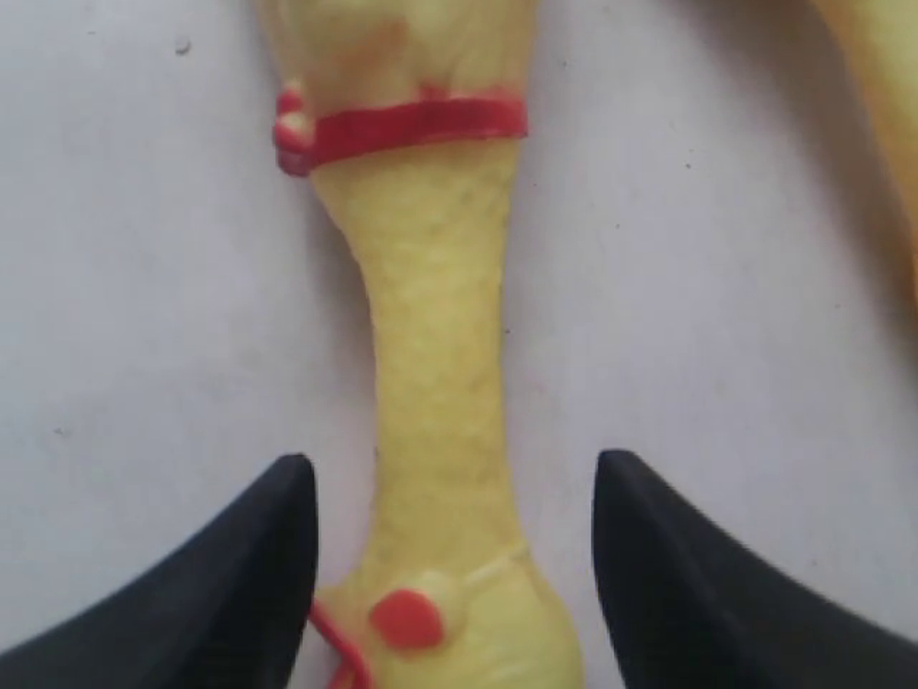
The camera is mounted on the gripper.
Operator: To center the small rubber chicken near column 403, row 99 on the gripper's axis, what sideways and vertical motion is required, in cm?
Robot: Left 0.8 cm; up 6.4 cm.
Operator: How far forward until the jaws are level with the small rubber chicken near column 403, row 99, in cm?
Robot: 1.7 cm.
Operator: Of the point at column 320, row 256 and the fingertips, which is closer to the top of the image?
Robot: The point at column 320, row 256.
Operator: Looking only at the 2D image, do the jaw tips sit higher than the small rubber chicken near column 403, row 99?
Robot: No.
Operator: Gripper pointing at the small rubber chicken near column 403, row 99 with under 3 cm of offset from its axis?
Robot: No.
